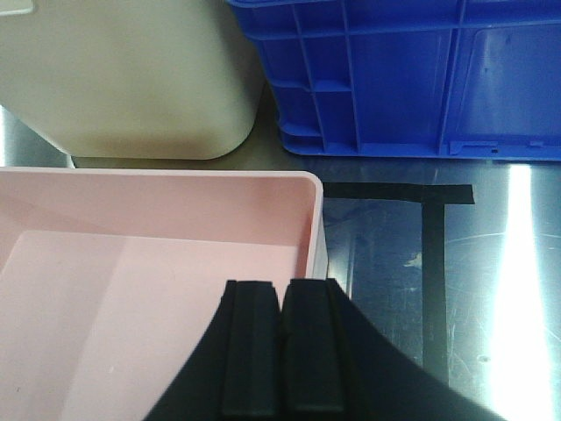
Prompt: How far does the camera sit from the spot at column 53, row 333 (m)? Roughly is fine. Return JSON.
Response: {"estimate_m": 0.36}

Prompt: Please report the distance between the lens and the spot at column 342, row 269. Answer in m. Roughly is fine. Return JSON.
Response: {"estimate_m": 0.34}

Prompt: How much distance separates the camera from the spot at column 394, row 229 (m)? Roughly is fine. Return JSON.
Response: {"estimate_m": 0.35}

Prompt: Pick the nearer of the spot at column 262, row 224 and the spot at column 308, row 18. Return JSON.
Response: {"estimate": "spot at column 308, row 18"}

